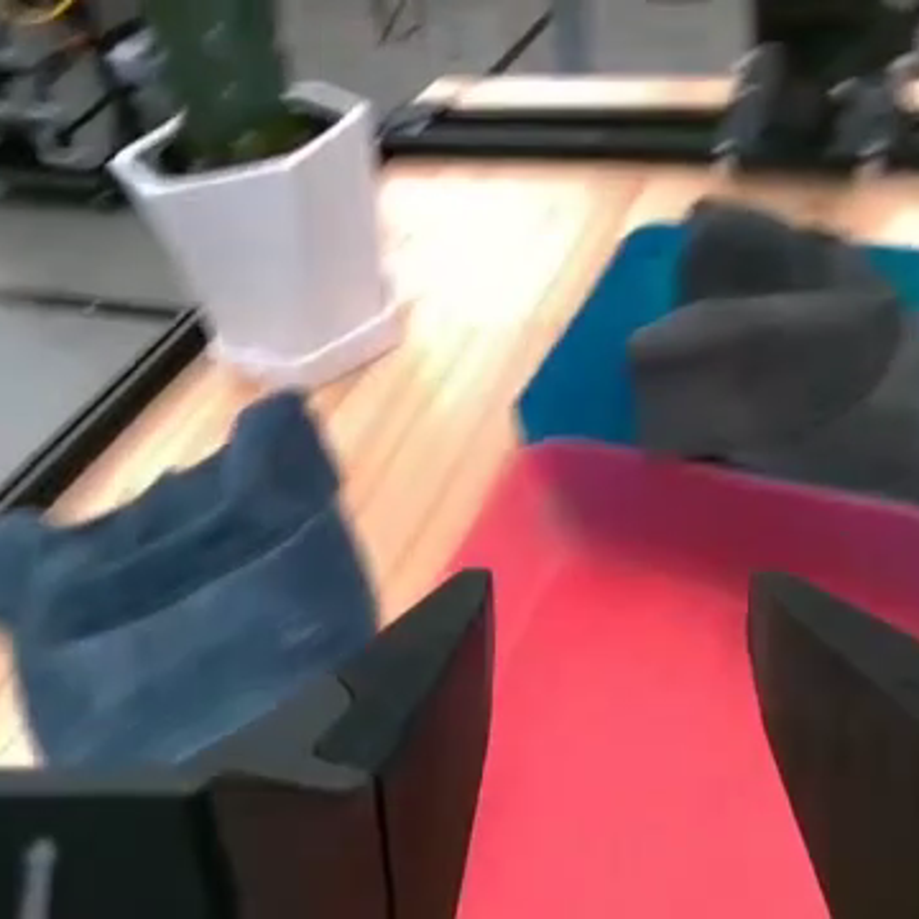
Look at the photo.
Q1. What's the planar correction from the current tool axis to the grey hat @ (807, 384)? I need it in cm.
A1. 8.9 cm to the right / 2.5 cm down

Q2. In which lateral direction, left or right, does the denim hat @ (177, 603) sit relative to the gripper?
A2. Left

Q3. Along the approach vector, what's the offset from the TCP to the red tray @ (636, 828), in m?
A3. Roughly 0.144 m

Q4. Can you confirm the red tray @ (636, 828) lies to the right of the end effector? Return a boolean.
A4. True

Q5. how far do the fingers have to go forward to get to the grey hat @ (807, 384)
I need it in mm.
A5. Roughly 218 mm

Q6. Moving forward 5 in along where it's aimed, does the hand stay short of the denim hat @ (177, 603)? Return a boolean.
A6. True

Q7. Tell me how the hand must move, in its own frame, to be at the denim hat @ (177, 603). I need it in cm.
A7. 17.4 cm to the left / 12.4 cm down / 22.1 cm forward

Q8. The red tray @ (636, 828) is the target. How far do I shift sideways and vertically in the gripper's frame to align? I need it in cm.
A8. 2.1 cm to the right / 17.4 cm down

